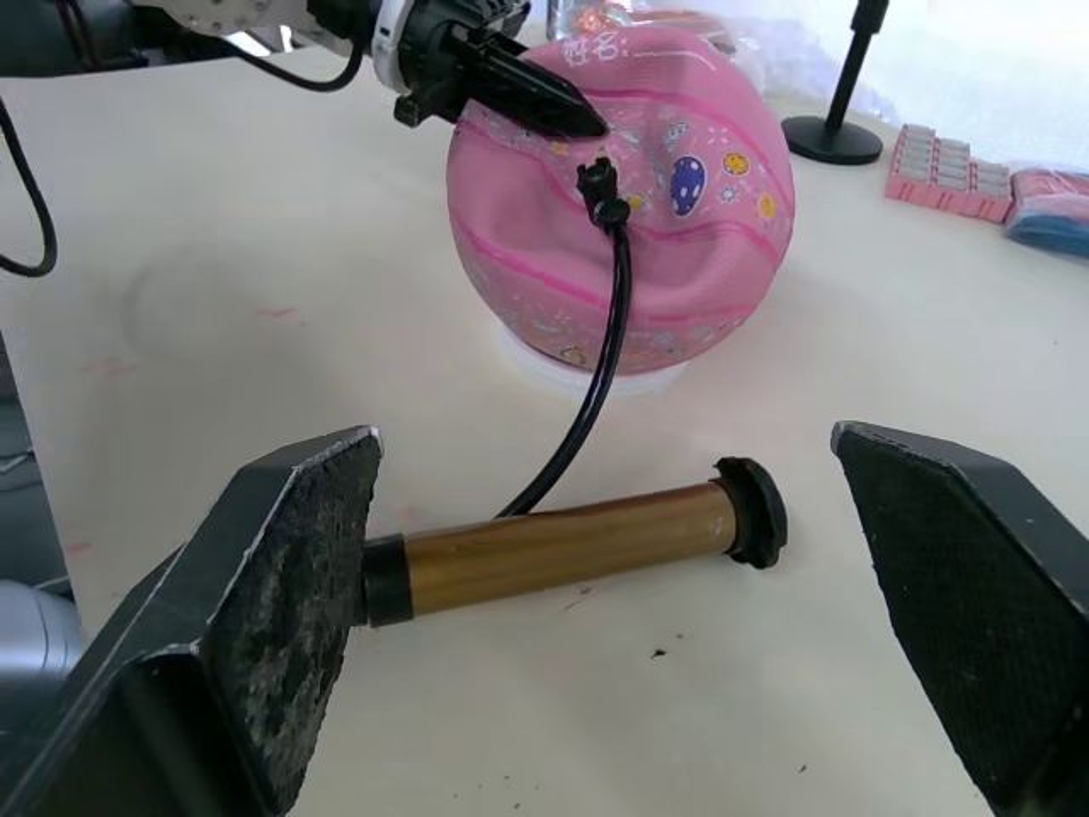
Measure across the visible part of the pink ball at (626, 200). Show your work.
True span ≈ 16.0 cm
Edges: (457, 242), (787, 162)
Span in pixels = √((787 − 457)² + (242 − 162)²) = 340 px
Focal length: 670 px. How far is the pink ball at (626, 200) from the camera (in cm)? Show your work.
Distance from the camera = focal length × true span ÷ span in pixels = 670 × 16.0 ÷ 340 = 31.5 cm
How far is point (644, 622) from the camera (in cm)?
26.2
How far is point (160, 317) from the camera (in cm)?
38.8
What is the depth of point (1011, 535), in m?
0.07
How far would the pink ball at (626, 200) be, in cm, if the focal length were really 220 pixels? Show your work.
Distance from the camera = focal length × true span ÷ span in pixels = 220 × 16.0 ÷ 340 = 10.4 cm
